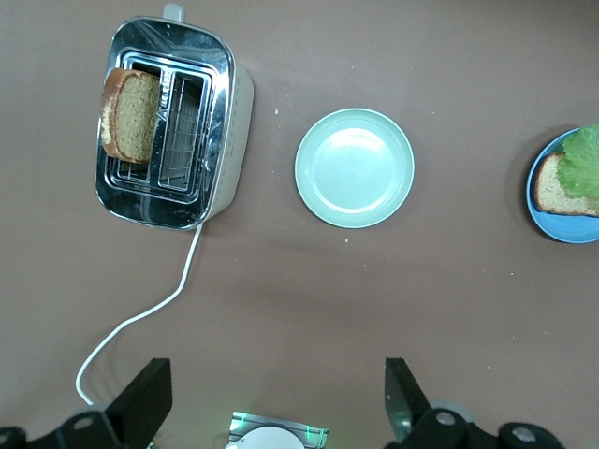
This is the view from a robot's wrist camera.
Can you tell me whether the slice is more than 9.7 in from the gripper's fingertips in a straight line? Answer yes or no.
Answer: Yes.
Which vertical image direction should the gripper follow to keep its distance from the toaster?
Answer: Down.
Should a helper move the toaster left or right, as seen here, to put it in line with the gripper?
Answer: Right.
